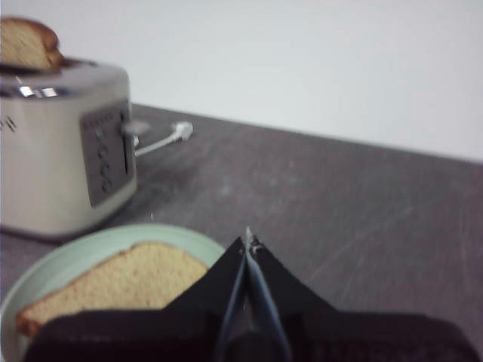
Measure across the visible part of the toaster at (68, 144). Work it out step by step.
True size ≈ 20.5 cm
Edge pixels: (68, 59), (68, 237)
Apparent size = 237 − 59 = 178 px
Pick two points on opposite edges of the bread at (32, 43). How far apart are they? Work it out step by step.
True size ≈ 5.2 cm
Edge pixels: (32, 20), (32, 67)
Apparent size = 67 − 20 = 47 px
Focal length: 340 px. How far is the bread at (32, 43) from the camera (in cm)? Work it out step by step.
Depth = focal length × true size / apparent size = 340 × 5.2 / 47 = 37.6 cm
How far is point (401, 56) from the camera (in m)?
0.657
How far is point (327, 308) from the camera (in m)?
0.081
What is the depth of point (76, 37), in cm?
82.6
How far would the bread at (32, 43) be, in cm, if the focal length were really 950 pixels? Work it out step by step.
Depth = focal length × true size / apparent size = 950 × 5.2 / 47 = 105.1 cm
